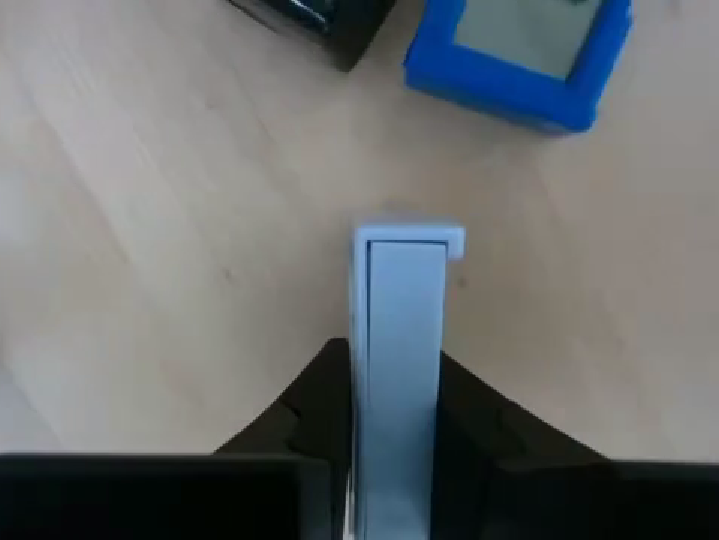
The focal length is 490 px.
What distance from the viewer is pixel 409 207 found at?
10.4 centimetres

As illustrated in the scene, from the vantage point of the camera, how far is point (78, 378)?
118 millimetres

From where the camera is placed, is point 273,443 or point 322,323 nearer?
point 273,443

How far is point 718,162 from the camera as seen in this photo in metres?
0.10

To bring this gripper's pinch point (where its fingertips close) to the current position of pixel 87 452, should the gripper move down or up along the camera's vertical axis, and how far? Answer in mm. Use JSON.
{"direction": "down", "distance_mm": 28}

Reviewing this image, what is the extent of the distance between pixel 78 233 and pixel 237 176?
4.2 cm

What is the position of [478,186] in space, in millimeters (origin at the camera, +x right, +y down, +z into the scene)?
(24, -17, 102)

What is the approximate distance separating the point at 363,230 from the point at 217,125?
0.162 feet

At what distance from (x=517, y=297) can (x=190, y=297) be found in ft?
0.24

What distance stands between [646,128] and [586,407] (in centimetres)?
5.9

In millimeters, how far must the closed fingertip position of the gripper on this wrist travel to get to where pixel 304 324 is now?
18

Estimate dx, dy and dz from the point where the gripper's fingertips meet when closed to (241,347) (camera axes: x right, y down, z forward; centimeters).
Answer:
(-3.1, -0.2, 0.3)

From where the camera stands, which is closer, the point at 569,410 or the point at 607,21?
the point at 607,21

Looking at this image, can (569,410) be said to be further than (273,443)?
Yes

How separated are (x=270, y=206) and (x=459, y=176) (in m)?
0.04

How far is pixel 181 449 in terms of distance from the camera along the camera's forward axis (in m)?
0.12

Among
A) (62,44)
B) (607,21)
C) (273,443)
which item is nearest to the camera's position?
(273,443)

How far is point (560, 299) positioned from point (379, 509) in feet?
0.19

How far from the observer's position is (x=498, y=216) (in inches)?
4.05

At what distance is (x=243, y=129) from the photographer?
0.341ft

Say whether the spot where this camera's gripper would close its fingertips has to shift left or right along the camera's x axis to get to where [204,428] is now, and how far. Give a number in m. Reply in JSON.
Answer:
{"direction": "left", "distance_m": 0.042}

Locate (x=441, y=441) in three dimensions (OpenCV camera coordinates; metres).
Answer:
(0.013, 0.027, 0.076)

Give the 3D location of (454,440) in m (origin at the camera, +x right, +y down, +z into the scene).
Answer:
(0.014, 0.025, 0.071)

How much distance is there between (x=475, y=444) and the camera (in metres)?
0.06

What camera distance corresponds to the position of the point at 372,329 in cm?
7.8

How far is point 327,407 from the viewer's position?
7.2 centimetres

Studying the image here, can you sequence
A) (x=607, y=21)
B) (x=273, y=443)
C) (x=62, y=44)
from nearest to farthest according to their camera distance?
1. (x=273, y=443)
2. (x=607, y=21)
3. (x=62, y=44)
